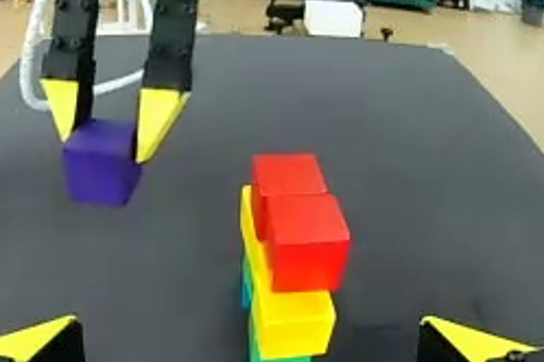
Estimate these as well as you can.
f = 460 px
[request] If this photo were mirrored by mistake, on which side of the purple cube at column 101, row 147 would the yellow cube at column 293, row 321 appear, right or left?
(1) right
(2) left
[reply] (2) left
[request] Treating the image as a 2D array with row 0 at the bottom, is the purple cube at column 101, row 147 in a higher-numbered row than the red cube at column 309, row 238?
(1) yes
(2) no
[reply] (1) yes
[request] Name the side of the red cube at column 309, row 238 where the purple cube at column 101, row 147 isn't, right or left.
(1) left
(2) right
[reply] (2) right
